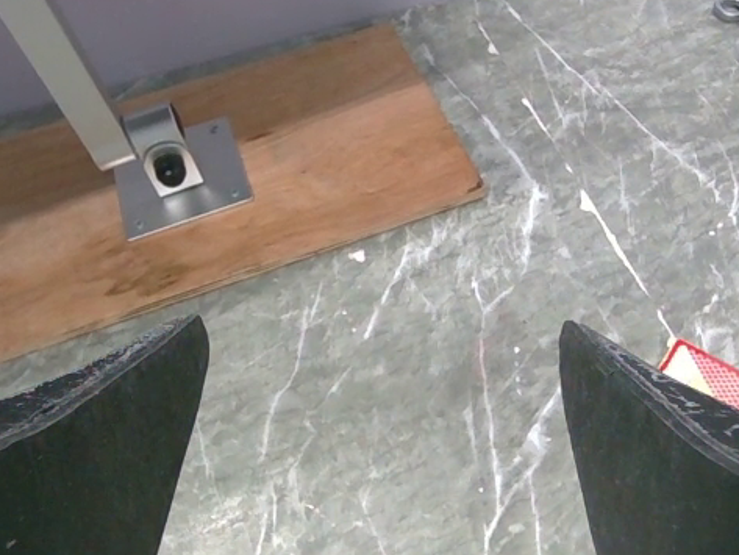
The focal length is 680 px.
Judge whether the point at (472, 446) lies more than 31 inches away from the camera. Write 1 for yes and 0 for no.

0

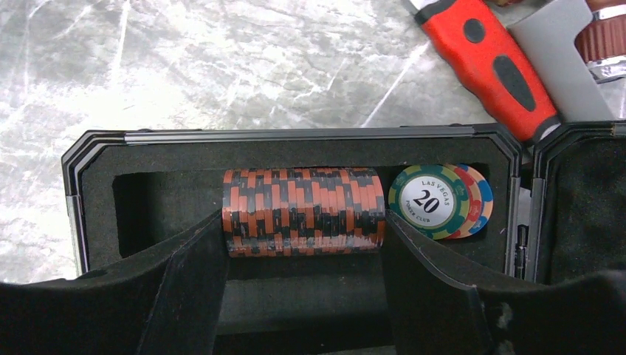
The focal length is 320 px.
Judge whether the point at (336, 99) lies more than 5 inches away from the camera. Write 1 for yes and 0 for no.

1

